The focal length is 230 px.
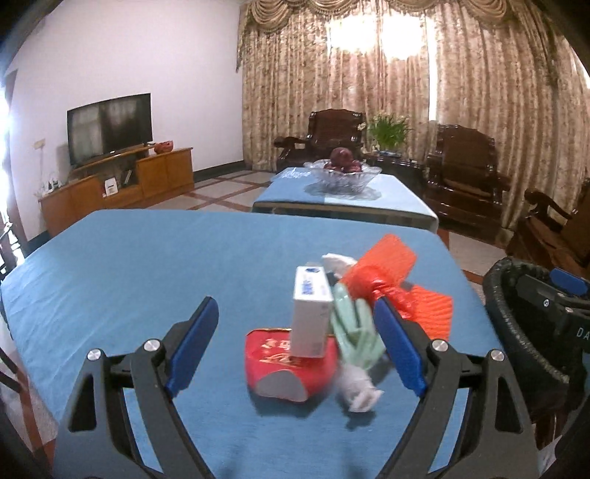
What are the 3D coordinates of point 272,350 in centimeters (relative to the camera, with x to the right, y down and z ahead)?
(-2.4, 10.9, 20.7)

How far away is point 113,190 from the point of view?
1.889 m

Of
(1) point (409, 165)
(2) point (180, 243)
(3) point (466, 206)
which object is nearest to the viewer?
(2) point (180, 243)

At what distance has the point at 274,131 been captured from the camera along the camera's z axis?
333.0 centimetres

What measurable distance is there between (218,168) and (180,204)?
4.688ft

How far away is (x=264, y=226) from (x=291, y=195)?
0.804 feet

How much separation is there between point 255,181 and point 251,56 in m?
2.389

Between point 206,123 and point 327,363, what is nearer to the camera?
point 327,363

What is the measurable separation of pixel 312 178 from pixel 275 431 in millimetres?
930

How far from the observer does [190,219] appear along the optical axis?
564 millimetres

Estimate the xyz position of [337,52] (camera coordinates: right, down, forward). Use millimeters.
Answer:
(549, -2542, 2211)

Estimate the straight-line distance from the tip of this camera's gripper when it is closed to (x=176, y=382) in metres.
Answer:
0.085

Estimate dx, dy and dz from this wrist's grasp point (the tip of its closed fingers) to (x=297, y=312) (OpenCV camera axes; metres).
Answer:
(0.001, 0.021, 0.043)

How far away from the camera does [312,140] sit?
2764 mm

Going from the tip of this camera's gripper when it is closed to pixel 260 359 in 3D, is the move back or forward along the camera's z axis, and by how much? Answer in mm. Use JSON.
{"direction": "forward", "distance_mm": 57}

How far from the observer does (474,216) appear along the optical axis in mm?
1516

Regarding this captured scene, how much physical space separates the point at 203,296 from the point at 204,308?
23.9cm

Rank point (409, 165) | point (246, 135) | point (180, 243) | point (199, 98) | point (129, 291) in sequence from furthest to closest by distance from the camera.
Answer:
point (246, 135)
point (199, 98)
point (409, 165)
point (180, 243)
point (129, 291)

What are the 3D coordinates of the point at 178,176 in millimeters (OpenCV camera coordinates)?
(-1529, -843, 2560)

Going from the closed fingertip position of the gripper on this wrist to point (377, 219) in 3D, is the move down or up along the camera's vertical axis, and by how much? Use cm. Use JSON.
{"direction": "up", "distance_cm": 10.2}

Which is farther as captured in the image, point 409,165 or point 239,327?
point 409,165

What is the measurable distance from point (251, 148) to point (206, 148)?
2.838ft

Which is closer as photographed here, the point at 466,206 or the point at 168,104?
the point at 466,206

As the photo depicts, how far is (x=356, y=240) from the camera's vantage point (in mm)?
462

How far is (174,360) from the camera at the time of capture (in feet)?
0.202

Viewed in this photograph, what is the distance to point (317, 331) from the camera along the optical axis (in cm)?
17.4

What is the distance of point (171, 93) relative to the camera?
7.477 feet
